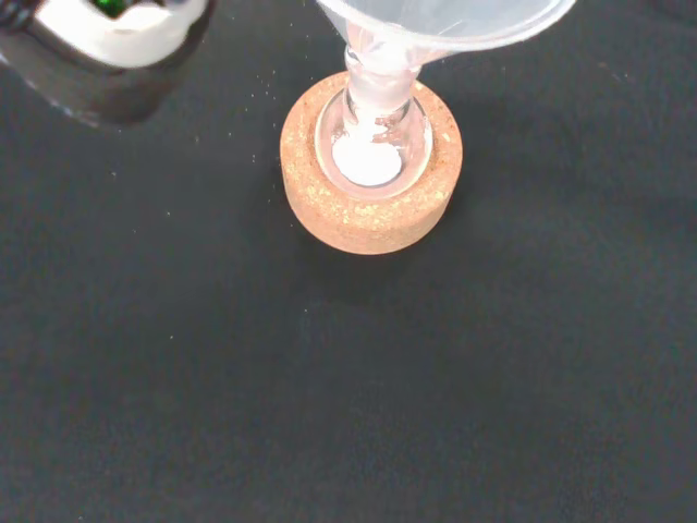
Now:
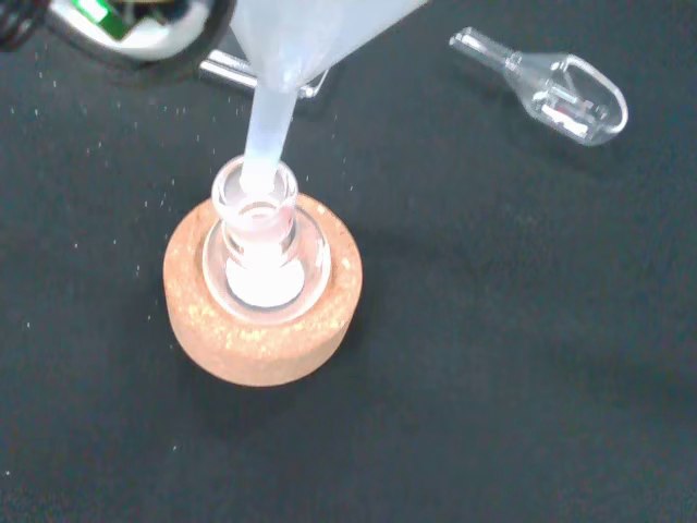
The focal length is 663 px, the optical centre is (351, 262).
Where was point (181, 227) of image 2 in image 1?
[291, 114]
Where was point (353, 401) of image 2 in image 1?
[459, 264]
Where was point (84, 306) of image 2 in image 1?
[214, 195]
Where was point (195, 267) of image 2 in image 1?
[309, 152]
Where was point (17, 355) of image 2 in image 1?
[166, 240]
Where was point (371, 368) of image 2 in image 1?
[474, 233]
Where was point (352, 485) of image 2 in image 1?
[463, 335]
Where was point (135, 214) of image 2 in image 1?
[245, 106]
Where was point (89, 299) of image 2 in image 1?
[218, 188]
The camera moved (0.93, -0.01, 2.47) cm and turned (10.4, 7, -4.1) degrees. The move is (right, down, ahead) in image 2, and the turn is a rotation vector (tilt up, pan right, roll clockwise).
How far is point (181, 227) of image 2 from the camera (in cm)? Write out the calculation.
Same point in image 1: (291, 114)
Lens distortion: small
Without the rotation = (291, 114) rotated by (-10.4, -7, 4.1) degrees = (217, 229)
Parallax in x = 217 - 181 = 36 px
Pixels from centre = 217 - 351 = -134 px
Depth = (focal length * move right - pixels from centre * move ahead) / parallax = (663 * 0.93 - (-134) * 2.47) / 36 = (616.59 - (-330.98)) / 36 = 947.57 / 36 = 26.3 cm
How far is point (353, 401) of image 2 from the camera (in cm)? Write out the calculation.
Same point in image 1: (459, 264)
Lens distortion: small
Without the rotation = (459, 264) rotated by (-10.4, -7, 4.1) degrees = (373, 390)
Parallax in x = 373 - 353 = 20 px
Pixels from centre = 373 - 351 = 22 px
Depth = (focal length * move right - pixels from centre * move ahead) / parallax = (663 * 0.93 - 22 * 2.47) / 20 = (616.59 - 54.34) / 20 = 562.25 / 20 = 28.1 cm
